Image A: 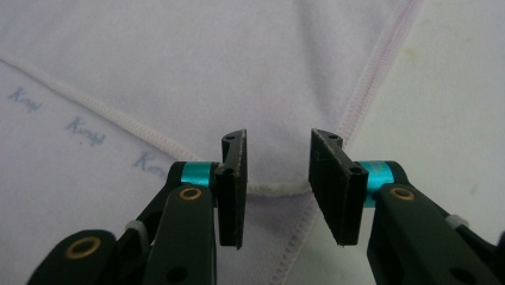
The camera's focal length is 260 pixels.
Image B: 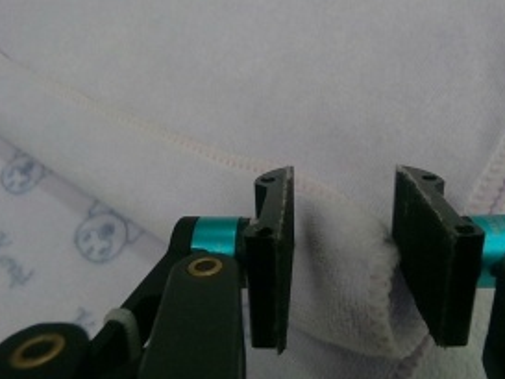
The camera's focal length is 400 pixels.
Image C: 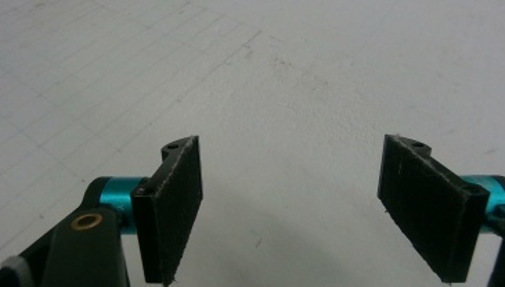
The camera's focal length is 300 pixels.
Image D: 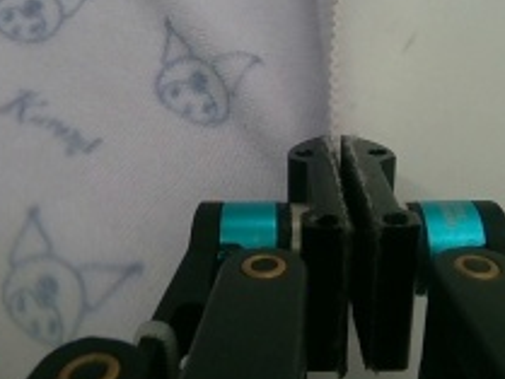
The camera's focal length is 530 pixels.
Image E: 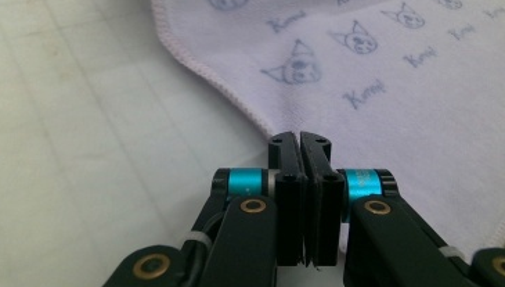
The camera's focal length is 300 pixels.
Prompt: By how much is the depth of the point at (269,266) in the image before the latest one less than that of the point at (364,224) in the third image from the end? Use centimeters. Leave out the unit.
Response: 6.9

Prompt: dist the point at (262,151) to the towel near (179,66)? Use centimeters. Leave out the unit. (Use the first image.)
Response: 8.2

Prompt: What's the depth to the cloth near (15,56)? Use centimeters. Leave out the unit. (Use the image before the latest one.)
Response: 14.9

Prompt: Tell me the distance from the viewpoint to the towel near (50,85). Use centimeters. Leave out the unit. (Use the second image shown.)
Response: 18.9

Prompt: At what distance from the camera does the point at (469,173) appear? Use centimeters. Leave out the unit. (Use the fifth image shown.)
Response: 14.2

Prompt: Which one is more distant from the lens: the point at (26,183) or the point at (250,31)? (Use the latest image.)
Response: point at (250,31)

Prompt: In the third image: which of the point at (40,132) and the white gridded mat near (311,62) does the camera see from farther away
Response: white gridded mat near (311,62)

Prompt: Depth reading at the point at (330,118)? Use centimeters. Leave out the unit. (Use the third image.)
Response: 18.4

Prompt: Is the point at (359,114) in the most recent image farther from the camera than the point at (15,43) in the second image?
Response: no

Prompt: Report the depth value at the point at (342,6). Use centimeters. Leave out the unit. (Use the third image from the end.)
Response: 26.4

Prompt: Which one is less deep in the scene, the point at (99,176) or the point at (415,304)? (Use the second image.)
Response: point at (415,304)

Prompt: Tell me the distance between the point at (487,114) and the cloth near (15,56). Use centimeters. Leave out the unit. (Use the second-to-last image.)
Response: 13.1

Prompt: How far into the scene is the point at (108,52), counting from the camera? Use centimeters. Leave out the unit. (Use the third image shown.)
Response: 22.6

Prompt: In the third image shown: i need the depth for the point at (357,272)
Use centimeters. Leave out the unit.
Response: 12.9

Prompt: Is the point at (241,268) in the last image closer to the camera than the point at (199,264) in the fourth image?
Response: yes

